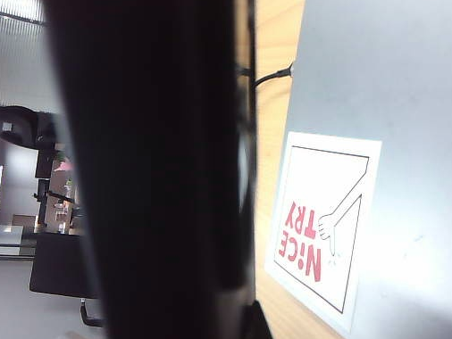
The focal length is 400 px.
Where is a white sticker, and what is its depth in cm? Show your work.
Pixel: (328, 171)
Opposite edges: (306, 305), (335, 136)
Apparent span = sqrt((335 - 306)^2 + (305 - 136)^2) = 171 px
Real span ≈ 9.5 cm
Distance from the camera = focal length * real span / apparent span = 400 * 9.5 / 171 = 22.2 cm
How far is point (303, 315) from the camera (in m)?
0.27
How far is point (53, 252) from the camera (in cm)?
275.3
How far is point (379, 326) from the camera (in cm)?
17.5
